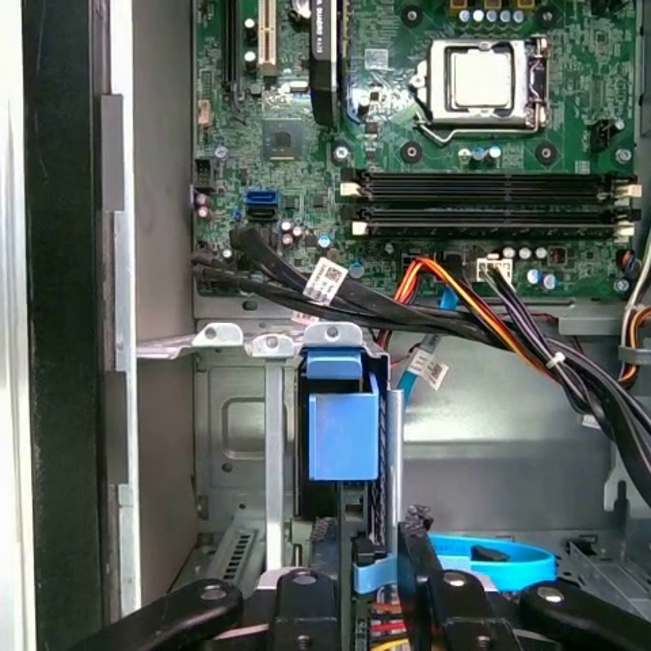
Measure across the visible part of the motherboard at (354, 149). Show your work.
Physical span: about 24.4 cm
Edges: (195, 149), (632, 149)
Span in pixels = 632 - 195 = 437 px
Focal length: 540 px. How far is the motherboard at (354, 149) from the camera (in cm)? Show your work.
Distance = focal length * physical span / span in pixels = 540 * 24.4 / 437 = 30.2 cm
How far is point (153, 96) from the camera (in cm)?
23.3
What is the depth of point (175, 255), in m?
0.266
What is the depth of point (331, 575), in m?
0.116
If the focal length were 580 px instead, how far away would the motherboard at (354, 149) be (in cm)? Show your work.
Distance = focal length * physical span / span in pixels = 580 * 24.4 / 437 = 32.4 cm
